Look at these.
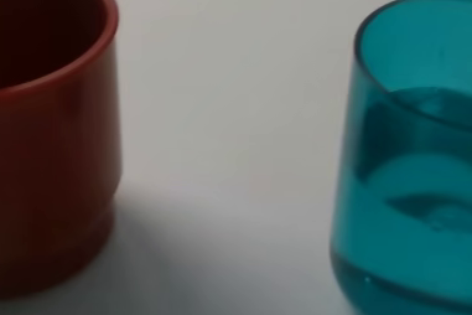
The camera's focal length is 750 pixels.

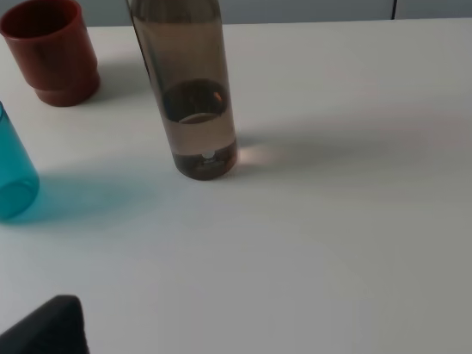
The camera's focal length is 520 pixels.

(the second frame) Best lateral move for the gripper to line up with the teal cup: left.
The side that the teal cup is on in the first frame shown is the right.
